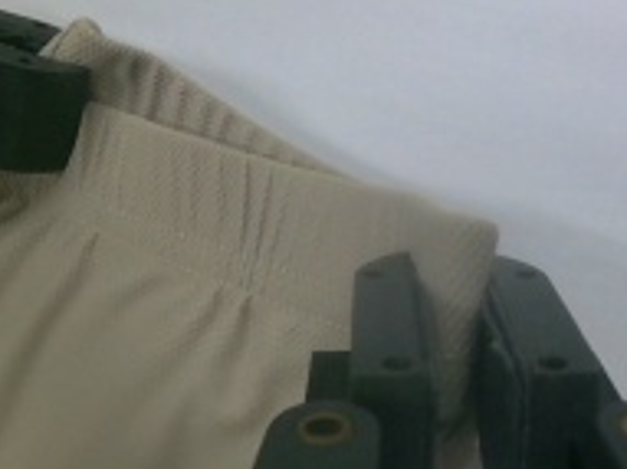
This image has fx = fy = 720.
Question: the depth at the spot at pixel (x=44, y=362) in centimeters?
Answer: 12.7

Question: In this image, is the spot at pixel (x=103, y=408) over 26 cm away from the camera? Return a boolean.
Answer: false

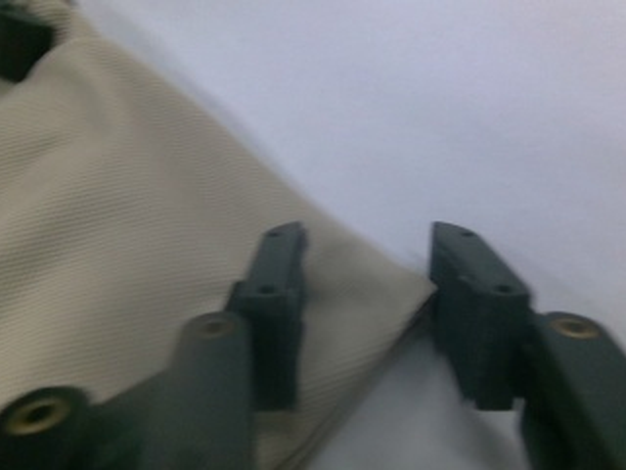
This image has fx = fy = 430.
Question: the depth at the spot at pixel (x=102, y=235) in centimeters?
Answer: 10.4

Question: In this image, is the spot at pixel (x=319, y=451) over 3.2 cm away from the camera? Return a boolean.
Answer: true

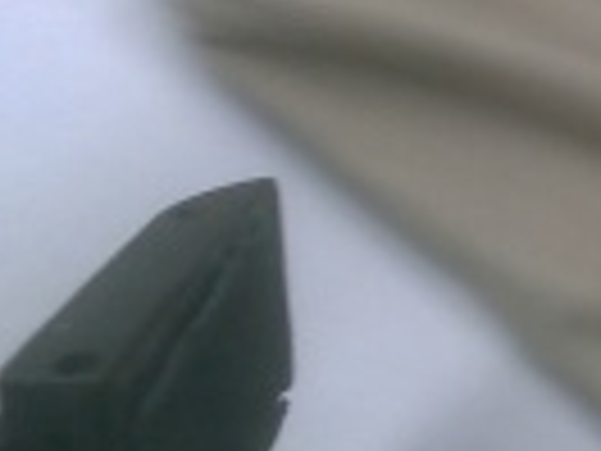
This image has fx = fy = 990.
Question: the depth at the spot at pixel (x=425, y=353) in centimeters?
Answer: 15.5

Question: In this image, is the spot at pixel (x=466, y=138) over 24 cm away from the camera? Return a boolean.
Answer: false

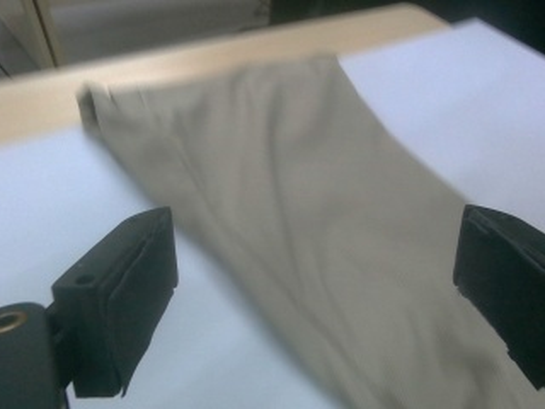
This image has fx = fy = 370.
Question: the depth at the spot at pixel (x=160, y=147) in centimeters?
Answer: 24.6

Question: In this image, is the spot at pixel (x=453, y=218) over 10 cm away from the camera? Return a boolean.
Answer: true

